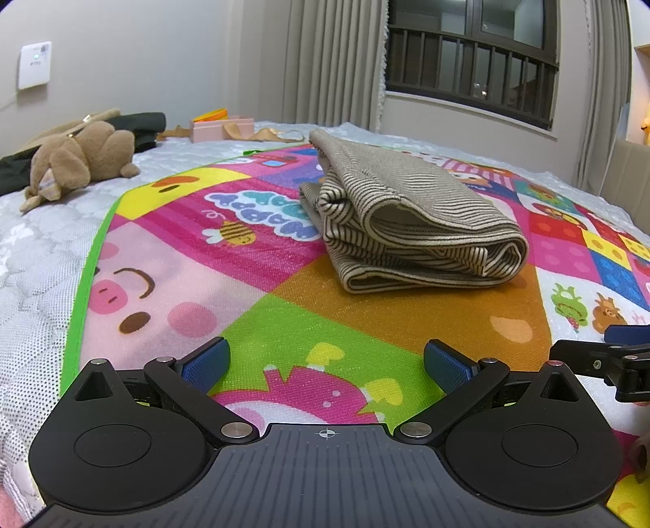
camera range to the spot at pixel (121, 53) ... 0.764 meters
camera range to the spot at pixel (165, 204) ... 0.304 meters
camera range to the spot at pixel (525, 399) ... 0.065 meters
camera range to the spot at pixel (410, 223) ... 0.183 meters
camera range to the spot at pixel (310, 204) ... 0.304 meters
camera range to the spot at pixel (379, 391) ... 0.135 meters
